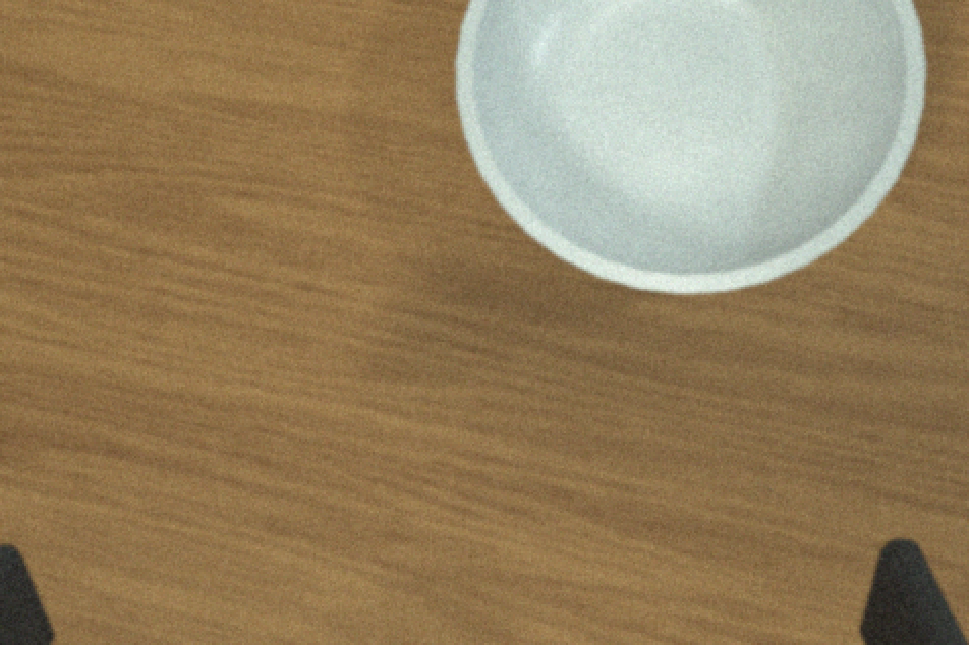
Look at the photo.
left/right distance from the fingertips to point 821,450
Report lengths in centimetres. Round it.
right 6 centimetres
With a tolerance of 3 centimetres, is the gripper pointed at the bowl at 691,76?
no
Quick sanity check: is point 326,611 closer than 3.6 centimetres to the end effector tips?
no
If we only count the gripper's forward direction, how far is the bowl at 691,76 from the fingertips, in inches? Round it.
4 inches
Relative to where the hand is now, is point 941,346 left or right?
right
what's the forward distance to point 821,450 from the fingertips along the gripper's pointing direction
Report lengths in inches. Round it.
2 inches
